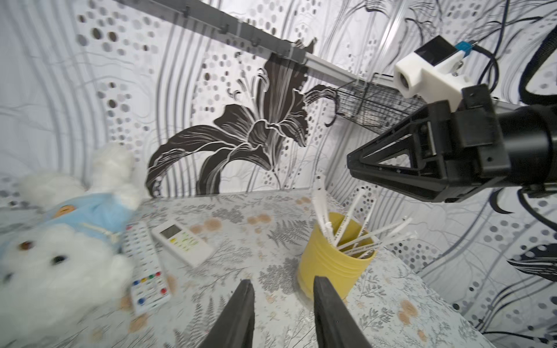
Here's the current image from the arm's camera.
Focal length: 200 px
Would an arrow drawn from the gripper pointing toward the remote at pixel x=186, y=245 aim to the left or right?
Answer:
Left
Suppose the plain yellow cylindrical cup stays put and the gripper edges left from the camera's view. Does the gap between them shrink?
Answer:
No
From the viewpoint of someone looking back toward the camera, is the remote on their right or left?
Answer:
Right
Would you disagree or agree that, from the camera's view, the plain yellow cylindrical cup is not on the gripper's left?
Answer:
Agree
